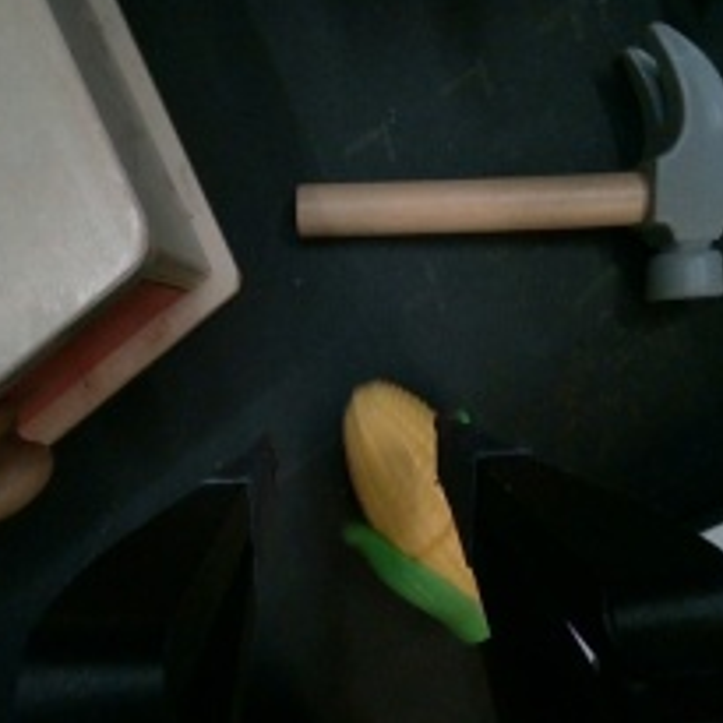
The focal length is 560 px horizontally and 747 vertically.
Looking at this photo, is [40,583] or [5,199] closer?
[5,199]

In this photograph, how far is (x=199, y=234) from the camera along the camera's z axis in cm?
20.3

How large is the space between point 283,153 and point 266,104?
1.5 centimetres

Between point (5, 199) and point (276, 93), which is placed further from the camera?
point (276, 93)

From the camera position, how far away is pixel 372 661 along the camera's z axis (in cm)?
22.0

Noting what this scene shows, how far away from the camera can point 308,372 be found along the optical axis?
21.4 centimetres

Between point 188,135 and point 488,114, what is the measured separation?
0.114 meters

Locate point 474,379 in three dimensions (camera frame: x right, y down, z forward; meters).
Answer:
(0.044, 0.005, 0.216)

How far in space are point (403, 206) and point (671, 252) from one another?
0.097 metres

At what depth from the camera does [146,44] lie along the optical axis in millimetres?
207

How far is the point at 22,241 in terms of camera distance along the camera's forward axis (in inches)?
4.53

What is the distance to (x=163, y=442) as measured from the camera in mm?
214

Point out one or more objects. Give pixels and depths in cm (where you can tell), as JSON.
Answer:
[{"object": "corn", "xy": [407, 502]}, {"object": "wooden drawer box", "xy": [19, 227], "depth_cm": 11.5}, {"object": "hammer", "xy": [534, 199], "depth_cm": 19.9}]

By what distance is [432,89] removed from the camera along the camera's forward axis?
0.690ft

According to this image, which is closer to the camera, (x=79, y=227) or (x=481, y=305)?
(x=79, y=227)

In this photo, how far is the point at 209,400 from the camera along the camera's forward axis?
0.214 metres

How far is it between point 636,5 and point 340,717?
23.8 centimetres

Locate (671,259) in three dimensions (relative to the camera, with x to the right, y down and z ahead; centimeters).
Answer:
(11.2, -2.8, 20.0)
